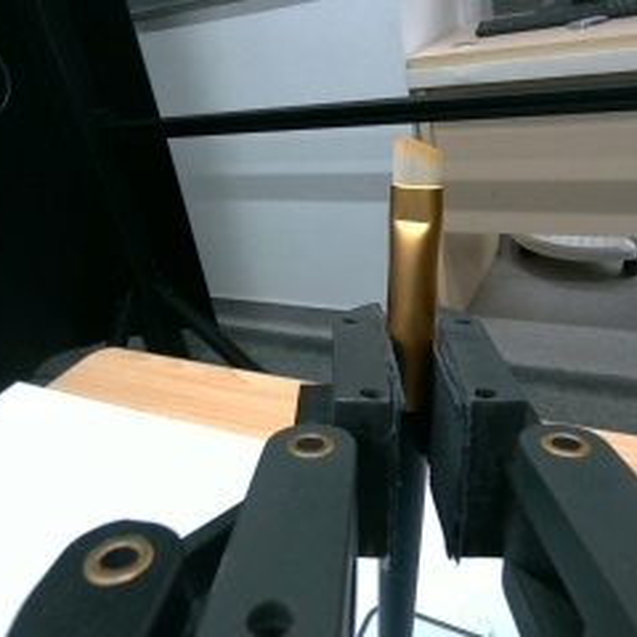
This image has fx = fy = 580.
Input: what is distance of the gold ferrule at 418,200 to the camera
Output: 9.2 cm
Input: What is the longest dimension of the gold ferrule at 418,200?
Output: 3.8 cm
